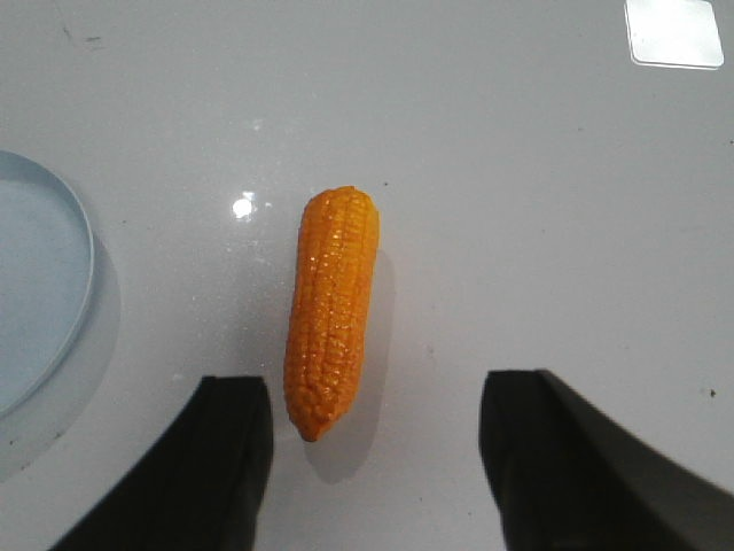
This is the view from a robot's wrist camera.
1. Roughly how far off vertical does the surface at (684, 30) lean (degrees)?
89
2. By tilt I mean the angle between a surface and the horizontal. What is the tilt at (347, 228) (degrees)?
8
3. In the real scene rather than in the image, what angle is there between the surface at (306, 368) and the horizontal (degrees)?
16
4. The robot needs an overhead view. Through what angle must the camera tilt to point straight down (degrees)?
24
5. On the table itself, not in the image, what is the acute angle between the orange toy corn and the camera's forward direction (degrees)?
6
